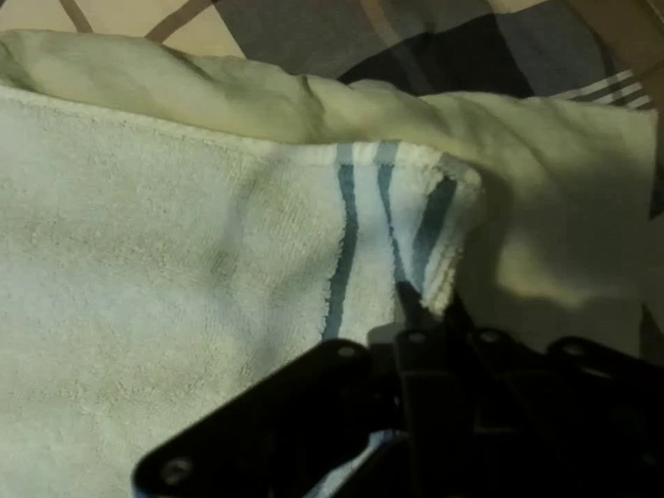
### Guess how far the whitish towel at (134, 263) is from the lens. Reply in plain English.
Looks like 8.9 inches.

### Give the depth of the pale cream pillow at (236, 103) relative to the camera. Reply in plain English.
Maybe 9.4 inches.

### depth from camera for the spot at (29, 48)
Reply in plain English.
The camera is 11.2 inches from the spot at (29, 48).

